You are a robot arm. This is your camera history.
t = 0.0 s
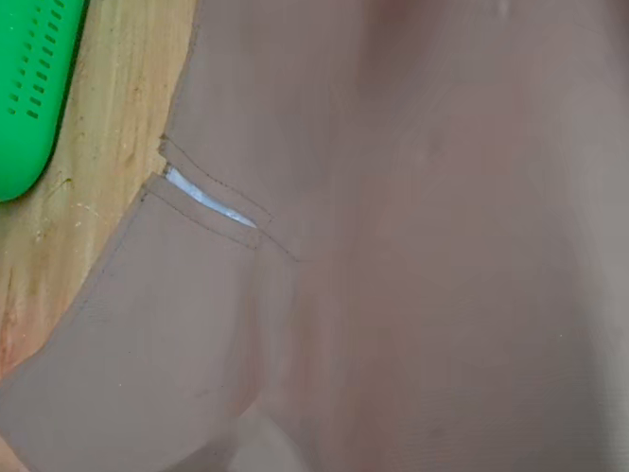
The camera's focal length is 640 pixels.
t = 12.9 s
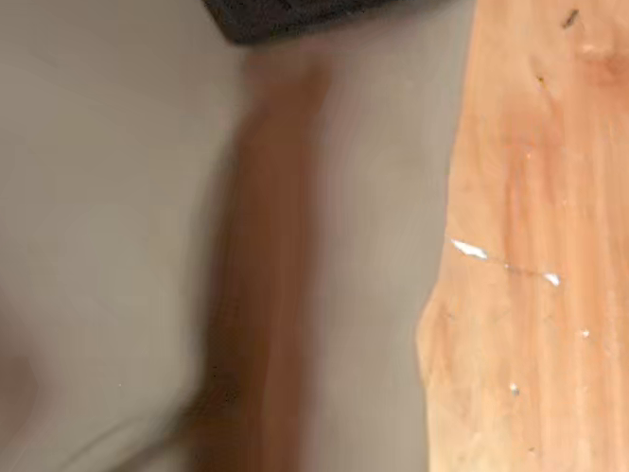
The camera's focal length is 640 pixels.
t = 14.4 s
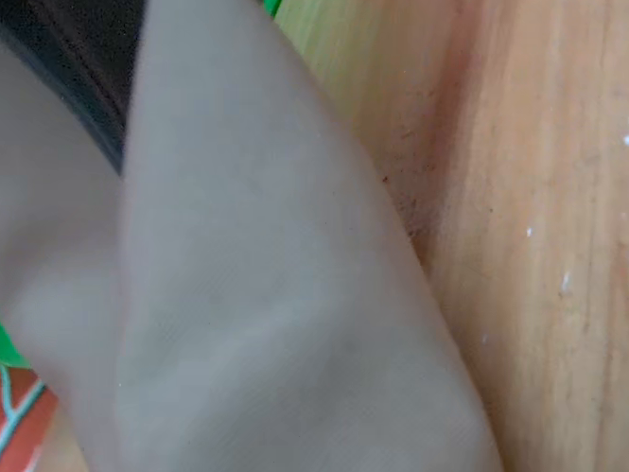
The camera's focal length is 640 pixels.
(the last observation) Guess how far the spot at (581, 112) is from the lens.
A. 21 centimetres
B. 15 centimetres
B. 15 centimetres

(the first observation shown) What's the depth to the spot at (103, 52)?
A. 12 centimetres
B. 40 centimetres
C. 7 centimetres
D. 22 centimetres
B. 40 centimetres

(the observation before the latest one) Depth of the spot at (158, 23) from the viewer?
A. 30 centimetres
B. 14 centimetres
B. 14 centimetres

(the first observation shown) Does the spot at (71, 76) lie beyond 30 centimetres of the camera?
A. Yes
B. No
A. Yes

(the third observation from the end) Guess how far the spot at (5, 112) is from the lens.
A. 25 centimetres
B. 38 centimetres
B. 38 centimetres

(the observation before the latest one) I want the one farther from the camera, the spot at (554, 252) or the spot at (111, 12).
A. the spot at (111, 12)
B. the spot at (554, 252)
B. the spot at (554, 252)

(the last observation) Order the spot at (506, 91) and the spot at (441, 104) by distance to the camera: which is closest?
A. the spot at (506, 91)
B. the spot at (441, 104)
A. the spot at (506, 91)

